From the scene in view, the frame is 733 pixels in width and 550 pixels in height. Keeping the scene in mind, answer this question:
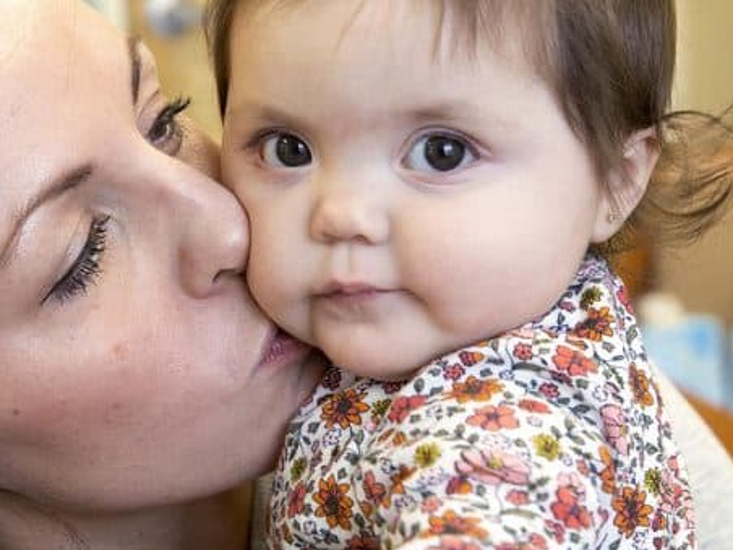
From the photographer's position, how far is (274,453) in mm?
1053

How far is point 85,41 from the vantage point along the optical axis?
1062 millimetres

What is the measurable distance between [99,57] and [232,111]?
0.45 feet

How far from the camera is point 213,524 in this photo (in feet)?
4.07

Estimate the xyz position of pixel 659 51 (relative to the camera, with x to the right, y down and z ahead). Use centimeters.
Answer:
(18, -14, 98)

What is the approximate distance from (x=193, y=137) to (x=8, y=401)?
0.25 meters

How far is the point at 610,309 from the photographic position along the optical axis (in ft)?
3.12

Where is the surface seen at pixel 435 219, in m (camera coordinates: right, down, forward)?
(0.04, -0.03, 0.89)

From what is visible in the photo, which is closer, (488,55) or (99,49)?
(488,55)

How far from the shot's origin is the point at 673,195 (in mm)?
1170

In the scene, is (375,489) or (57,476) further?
(57,476)

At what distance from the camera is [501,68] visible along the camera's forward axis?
0.89m

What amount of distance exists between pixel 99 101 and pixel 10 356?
7.4 inches

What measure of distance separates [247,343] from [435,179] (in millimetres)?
204

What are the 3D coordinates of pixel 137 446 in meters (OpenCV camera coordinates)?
(-0.16, 0.12, 1.04)

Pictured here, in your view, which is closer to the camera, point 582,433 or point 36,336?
point 582,433

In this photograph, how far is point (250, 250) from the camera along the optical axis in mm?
999

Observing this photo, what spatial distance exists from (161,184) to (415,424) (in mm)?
272

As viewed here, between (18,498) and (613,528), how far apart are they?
0.51 metres

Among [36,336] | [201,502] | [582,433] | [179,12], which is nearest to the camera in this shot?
[582,433]

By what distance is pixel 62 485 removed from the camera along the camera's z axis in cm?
108

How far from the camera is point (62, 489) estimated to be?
42.7 inches

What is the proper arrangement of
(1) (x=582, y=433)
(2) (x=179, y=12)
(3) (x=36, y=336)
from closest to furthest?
(1) (x=582, y=433)
(3) (x=36, y=336)
(2) (x=179, y=12)
